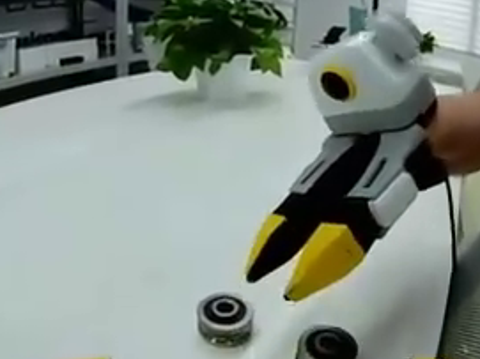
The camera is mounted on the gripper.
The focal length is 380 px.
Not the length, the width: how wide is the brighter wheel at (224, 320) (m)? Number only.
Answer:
0.039
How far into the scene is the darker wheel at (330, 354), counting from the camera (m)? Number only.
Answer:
0.232
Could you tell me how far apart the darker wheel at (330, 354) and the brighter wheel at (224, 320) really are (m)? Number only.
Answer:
0.079
